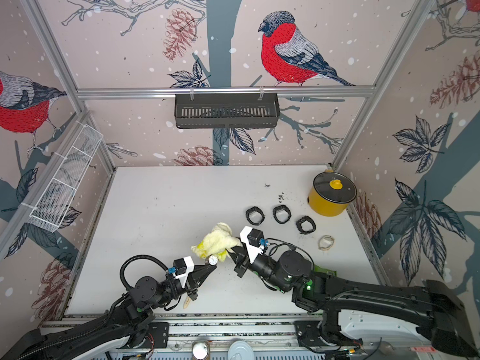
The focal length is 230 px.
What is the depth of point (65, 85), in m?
0.90
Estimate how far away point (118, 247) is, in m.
0.96
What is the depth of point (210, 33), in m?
0.83
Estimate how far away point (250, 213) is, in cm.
102.1
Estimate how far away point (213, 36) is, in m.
0.83
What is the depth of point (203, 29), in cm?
81.2
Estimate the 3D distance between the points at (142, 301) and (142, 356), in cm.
28.6
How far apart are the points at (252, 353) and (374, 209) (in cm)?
73.3
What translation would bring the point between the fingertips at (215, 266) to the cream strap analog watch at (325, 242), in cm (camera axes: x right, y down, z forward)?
45.4, -0.6, 27.4
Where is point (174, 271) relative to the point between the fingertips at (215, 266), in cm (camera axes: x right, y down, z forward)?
-10.5, -2.1, -9.7
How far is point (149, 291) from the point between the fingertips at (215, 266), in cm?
20.0
